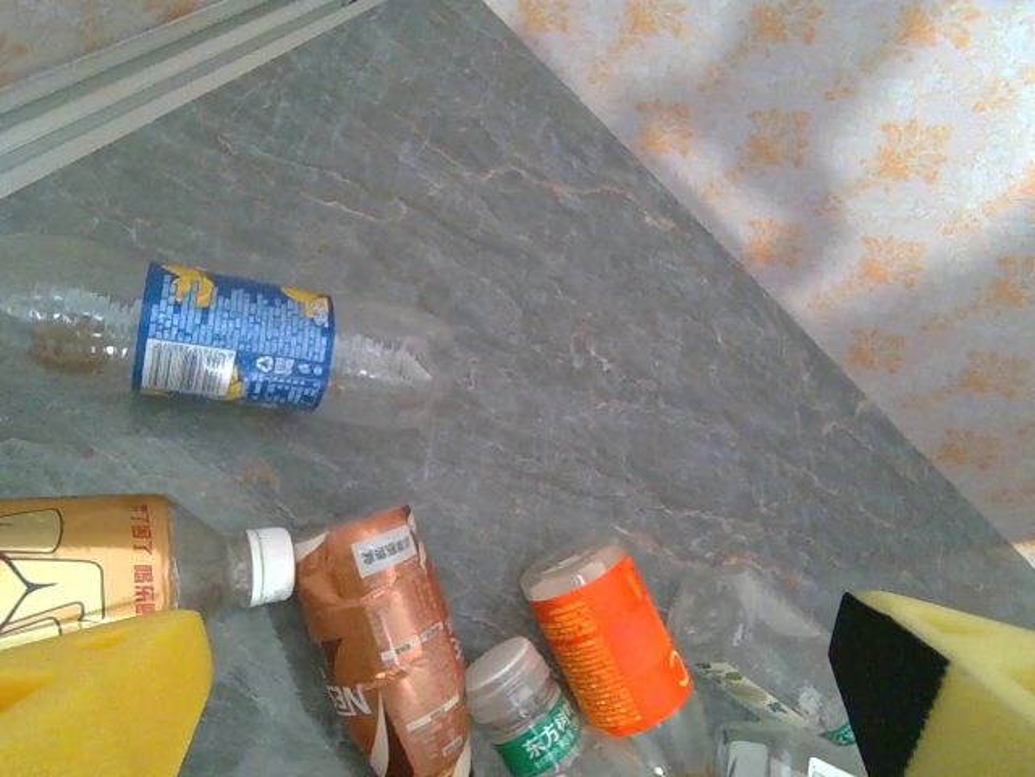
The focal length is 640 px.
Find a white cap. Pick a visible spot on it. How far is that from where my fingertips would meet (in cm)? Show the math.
Where the fingertips would meet: pixel (517, 625), depth ≈ 9.4 cm
White cap: pixel (270, 546), depth ≈ 25.3 cm
Forward = object depth - fingertip depth = 25.3 - 9.4 = 15.9 cm
Right of the fingertips ≈ -9.7 cm
Down from the fingertips ≈ 2.8 cm
Straight-line distance = √(forward² + right² + down²) = √(15.9² + (-9.7)² + 2.8²) = 18.8 cm
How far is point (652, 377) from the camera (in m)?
0.474
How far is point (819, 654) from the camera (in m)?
0.379
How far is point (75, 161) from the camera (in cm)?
31.7
